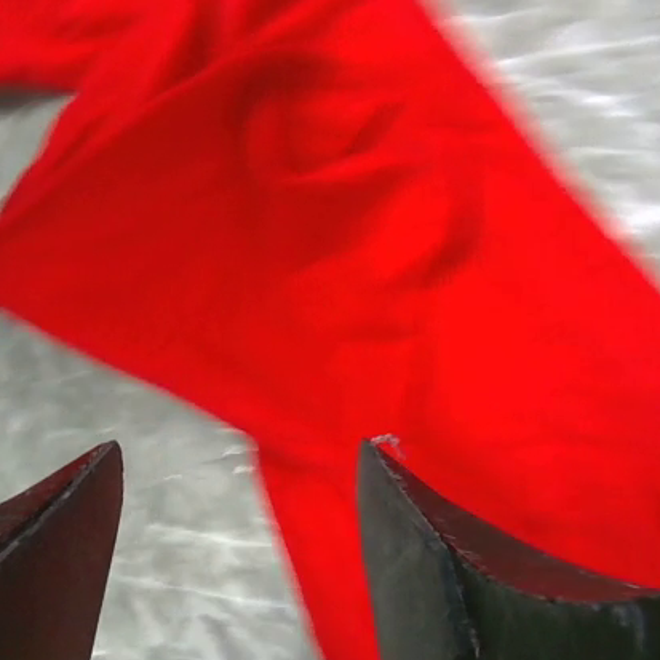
How far left/right must the TCP travel to sit in line with the red cloth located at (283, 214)?
=> 1.5cm right.
what depth is the red cloth at
Options: 28.7cm | 7.6cm | 14.8cm | 3.9cm
=> 28.7cm
